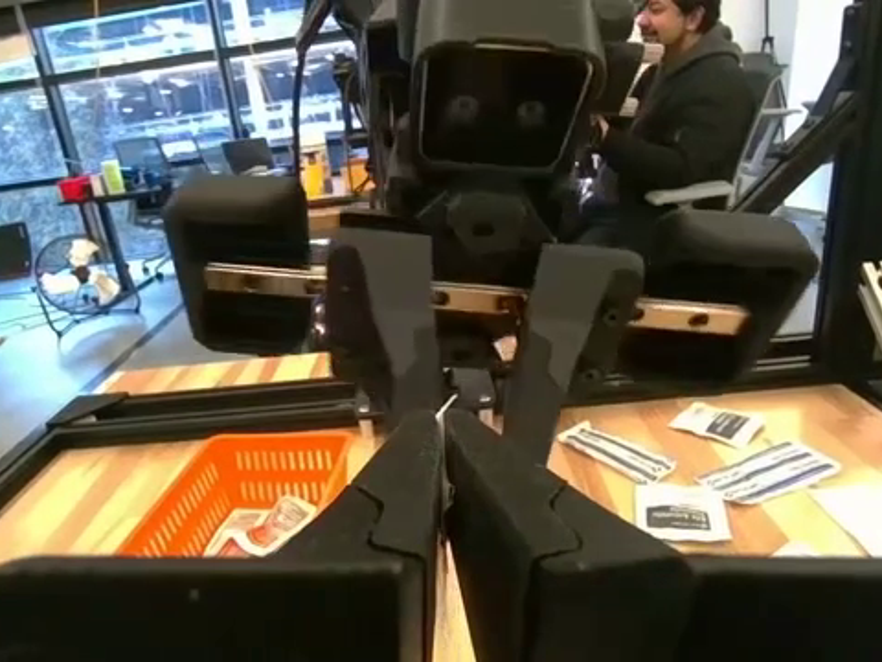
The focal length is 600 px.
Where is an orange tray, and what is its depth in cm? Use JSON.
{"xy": [247, 469], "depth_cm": 46.1}
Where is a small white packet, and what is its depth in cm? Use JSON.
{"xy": [724, 425], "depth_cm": 48.6}
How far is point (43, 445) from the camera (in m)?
0.585
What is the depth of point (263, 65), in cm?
419.1
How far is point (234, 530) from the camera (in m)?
0.430
